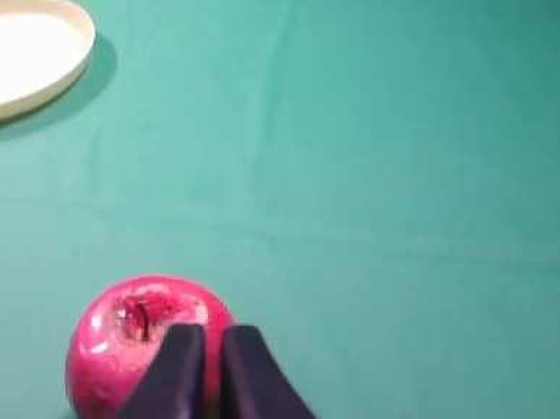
Depth reading at the green tabletop at pixel x=397, y=202 (millimetres)? Its depth is about 455 millimetres.
distance from camera to the apple at pixel x=133, y=349 (millimetres)? The apple at pixel x=133, y=349 sits about 296 millimetres away.
Estimate how far from the lens the surface at x=165, y=74 is. Answer in millimetres. About 564 millimetres.
